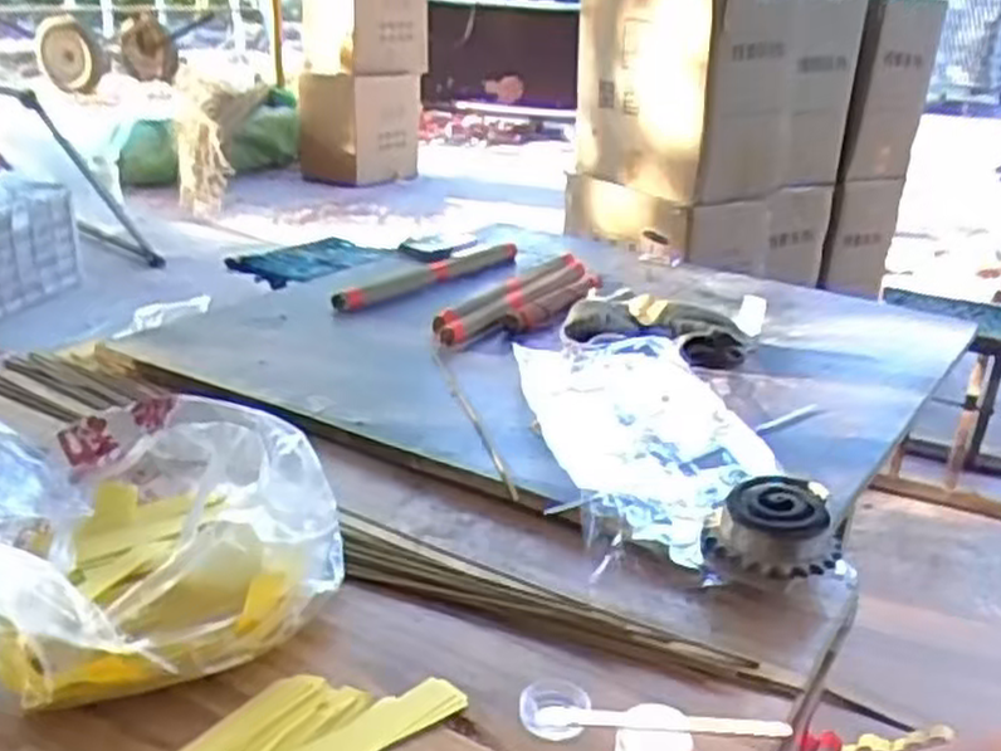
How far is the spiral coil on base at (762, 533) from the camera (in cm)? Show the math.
Edges: (701, 539), (840, 540)
Actual size ≈ 9.3 cm
Apparent size = √((840 - 701)² + (540 - 539)²) = 139 px
Focal length ≈ 960 px
Distance = focal length × actual size / apparent size = 960 × 9.3 / 139 = 64.2 cm
